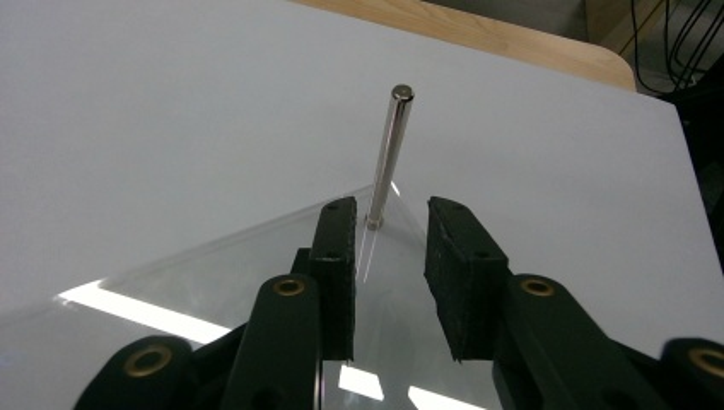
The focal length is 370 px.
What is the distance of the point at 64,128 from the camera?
0.546 ft

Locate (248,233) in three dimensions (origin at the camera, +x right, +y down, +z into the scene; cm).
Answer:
(-4.4, 1.1, 14.6)

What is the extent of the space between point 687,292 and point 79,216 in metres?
0.243

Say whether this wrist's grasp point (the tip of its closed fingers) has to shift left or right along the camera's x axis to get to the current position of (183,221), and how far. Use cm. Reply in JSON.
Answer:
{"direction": "left", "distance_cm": 7.9}

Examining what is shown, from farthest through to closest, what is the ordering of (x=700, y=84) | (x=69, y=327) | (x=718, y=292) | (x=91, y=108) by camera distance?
1. (x=700, y=84)
2. (x=91, y=108)
3. (x=718, y=292)
4. (x=69, y=327)

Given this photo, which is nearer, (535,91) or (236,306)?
(236,306)

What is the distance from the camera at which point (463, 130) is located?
18.8cm

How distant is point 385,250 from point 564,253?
7.5 centimetres

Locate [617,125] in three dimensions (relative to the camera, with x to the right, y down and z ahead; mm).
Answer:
(139, -43, 200)

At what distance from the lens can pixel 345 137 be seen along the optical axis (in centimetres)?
17.8

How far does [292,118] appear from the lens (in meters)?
0.182

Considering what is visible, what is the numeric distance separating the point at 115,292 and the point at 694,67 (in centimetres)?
157.9

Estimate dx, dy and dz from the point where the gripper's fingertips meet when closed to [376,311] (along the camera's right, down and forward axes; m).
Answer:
(-0.003, 0.032, 0.020)

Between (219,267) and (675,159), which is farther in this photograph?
(675,159)

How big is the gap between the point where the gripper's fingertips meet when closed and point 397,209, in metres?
0.046

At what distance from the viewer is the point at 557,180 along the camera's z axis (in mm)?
175

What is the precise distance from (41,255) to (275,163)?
0.092 meters

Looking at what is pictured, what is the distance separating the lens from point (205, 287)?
0.434 feet

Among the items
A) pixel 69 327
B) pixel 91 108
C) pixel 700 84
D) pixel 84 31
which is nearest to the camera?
pixel 69 327

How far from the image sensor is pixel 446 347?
0.128 m

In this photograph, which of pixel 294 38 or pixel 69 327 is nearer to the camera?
pixel 69 327

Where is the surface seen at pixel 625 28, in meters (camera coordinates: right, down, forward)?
(0.809, -0.540, 1.127)

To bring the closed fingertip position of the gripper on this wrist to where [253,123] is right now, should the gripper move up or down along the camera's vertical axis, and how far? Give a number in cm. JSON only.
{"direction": "up", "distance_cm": 4.5}

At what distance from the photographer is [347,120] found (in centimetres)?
18.5

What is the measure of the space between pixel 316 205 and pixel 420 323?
0.205ft

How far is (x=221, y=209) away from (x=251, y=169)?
2.3 cm

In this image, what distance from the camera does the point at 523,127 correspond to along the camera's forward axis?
0.193 meters
